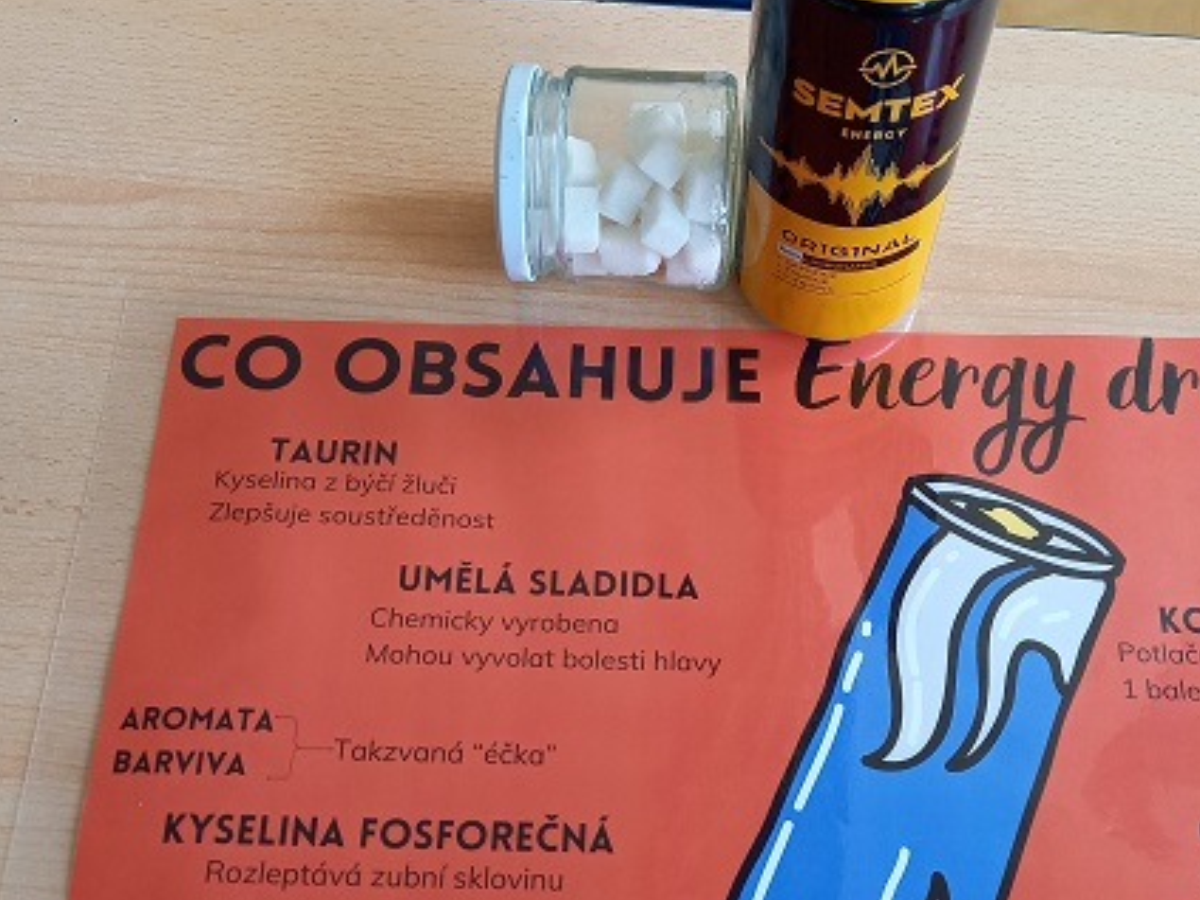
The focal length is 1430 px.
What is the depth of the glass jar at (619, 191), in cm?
47.9
